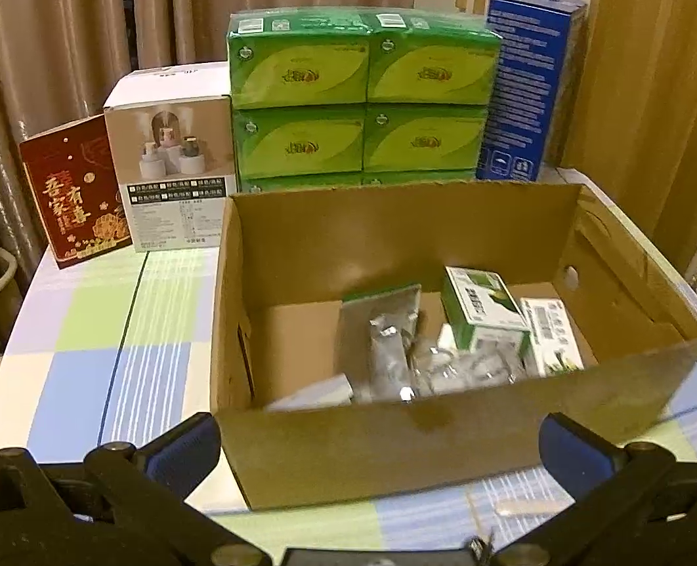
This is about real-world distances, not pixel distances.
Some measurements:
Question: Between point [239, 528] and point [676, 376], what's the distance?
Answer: around 0.337 m

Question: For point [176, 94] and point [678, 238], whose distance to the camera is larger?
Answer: point [678, 238]

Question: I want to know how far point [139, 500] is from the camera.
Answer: around 0.073 m

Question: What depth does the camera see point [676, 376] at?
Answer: around 0.296 m

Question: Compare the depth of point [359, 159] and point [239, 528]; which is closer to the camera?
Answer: point [239, 528]

